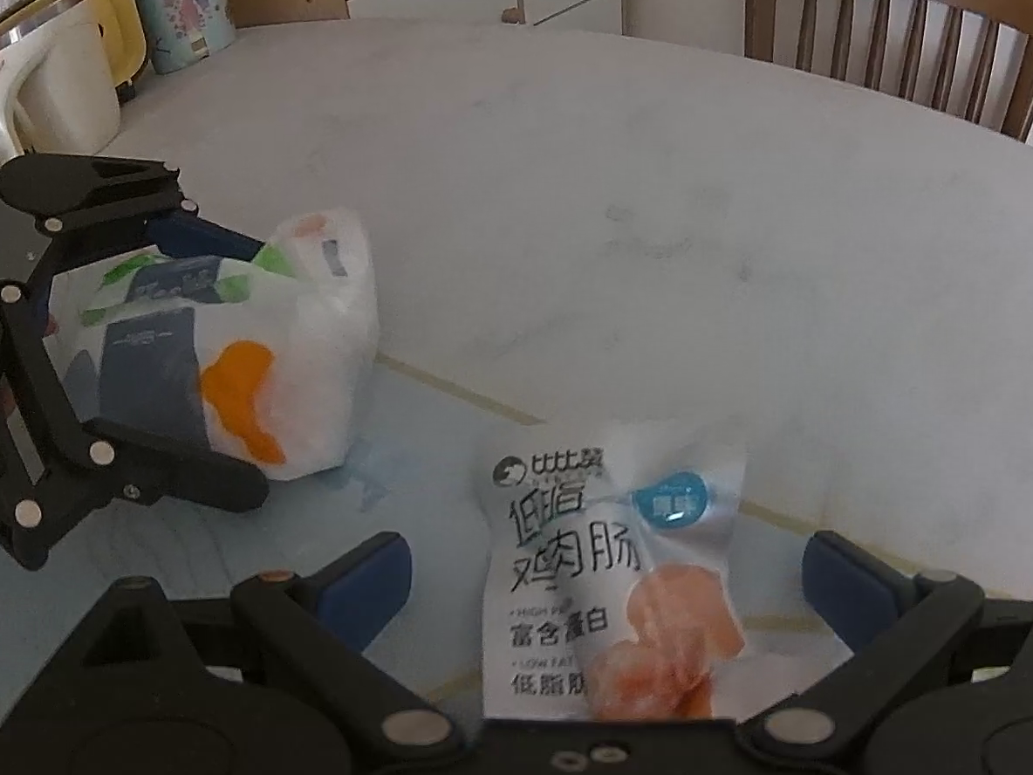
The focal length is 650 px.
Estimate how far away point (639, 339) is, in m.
0.208
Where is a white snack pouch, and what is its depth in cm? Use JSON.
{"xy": [607, 606], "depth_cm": 13.3}
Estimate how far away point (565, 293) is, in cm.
22.3
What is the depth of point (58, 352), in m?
0.218
